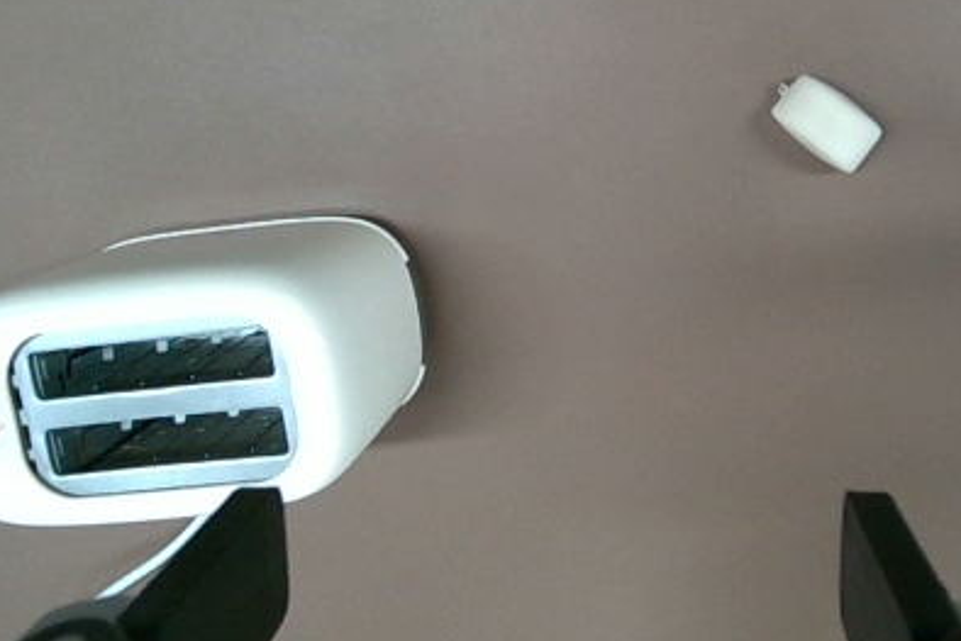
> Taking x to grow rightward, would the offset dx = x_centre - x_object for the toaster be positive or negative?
positive
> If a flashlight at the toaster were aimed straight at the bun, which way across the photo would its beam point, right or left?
right
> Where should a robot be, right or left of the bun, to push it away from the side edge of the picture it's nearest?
right
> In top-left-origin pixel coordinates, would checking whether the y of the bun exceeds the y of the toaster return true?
no
